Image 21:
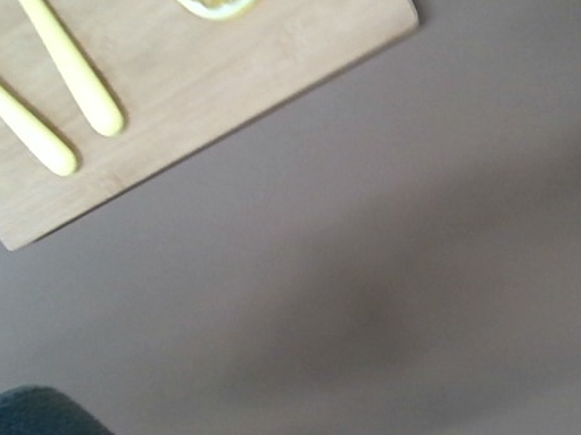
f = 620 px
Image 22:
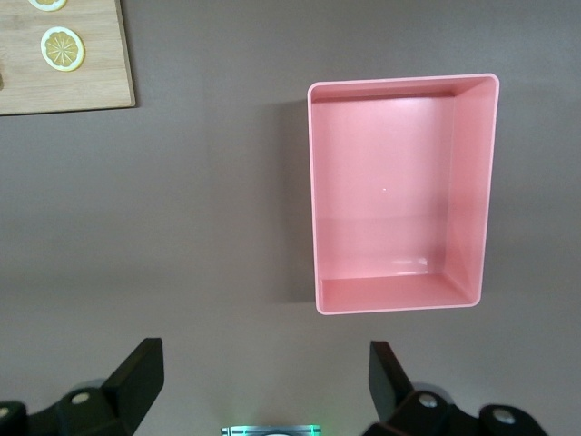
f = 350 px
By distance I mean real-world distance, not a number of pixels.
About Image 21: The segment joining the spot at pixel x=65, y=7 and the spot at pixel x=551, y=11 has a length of 281 mm.
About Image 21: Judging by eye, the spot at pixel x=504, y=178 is 371 mm from the camera.
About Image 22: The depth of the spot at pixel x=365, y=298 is 546 mm.
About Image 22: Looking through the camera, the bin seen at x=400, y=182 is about 569 mm away.
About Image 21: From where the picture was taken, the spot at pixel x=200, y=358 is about 479 mm away.
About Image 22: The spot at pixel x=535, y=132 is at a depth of 550 mm.
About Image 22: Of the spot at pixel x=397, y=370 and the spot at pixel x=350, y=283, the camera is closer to the spot at pixel x=397, y=370.
